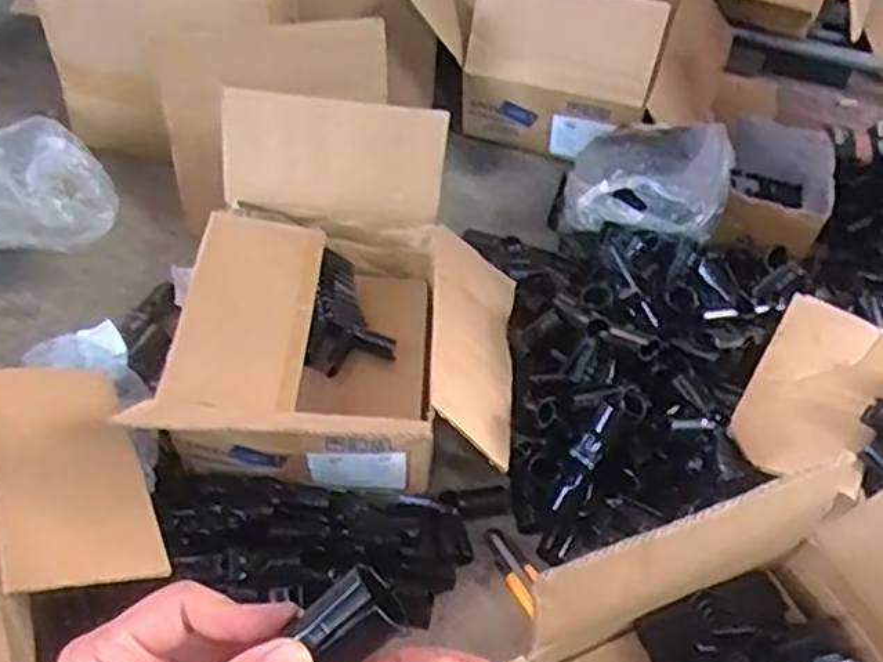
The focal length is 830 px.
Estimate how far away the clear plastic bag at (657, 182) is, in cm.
117.5
